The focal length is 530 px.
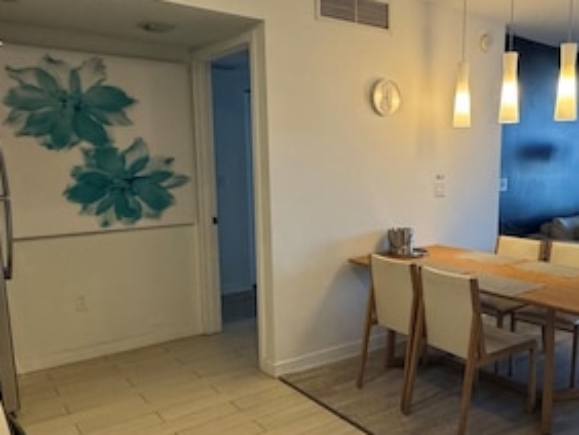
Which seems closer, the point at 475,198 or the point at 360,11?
the point at 360,11

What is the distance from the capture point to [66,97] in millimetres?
3745

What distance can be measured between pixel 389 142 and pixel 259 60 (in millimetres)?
1054

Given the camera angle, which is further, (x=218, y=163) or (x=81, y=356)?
(x=218, y=163)

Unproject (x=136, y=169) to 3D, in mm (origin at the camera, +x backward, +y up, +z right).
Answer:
(-4010, 330, -1004)

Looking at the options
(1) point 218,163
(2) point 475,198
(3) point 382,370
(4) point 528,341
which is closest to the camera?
(4) point 528,341

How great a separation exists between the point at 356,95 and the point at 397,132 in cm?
43

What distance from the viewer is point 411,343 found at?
9.32 ft

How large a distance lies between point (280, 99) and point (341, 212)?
32.9 inches

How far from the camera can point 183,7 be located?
301cm

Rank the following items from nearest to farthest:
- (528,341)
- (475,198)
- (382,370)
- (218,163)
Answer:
(528,341)
(382,370)
(475,198)
(218,163)

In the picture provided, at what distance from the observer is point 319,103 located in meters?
3.41

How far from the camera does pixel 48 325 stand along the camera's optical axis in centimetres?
383

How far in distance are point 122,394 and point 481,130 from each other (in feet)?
10.4

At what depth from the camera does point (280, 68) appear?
10.7ft

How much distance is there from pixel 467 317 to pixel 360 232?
4.33ft

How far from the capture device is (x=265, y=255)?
340cm

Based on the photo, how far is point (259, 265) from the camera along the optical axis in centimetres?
350

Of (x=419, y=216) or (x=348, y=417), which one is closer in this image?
(x=348, y=417)

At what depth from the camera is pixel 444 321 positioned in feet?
8.53

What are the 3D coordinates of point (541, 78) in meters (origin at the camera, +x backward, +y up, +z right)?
(-4.76, 1.33, 2.44)

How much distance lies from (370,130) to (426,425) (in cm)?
195

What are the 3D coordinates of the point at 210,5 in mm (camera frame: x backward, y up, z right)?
(-3031, 1141, -378)
